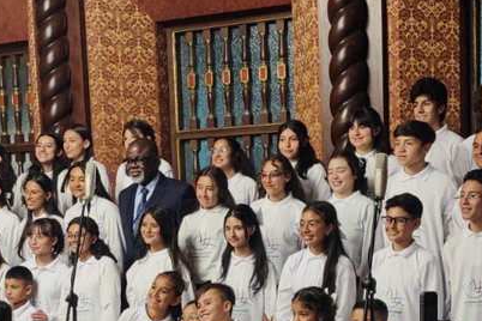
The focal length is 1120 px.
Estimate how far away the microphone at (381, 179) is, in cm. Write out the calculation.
Opposite edges: (382, 153), (380, 200)
Actual size across the line of sight ≈ 15.0 cm
Apparent size = √((382 − 380)² + (200 − 153)²) = 47 px
Distance = focal length × actual size ÷ apparent size = 1120 × 15.0 ÷ 47 = 357.4 cm
